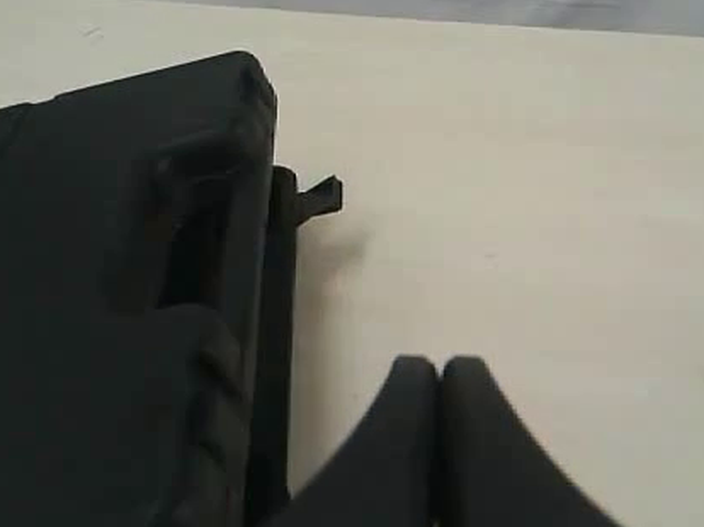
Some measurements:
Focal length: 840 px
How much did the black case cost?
I can't tell its price from the photo.
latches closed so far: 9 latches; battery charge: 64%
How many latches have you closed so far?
I have closed 9 latches so far.
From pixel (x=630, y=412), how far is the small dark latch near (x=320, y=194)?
Best guess: 178 mm.
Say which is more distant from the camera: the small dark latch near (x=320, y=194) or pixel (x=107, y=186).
The small dark latch near (x=320, y=194) is farther.
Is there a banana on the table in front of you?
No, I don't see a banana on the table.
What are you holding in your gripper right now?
My gripper is closed and doesn't appear to be holding anything.
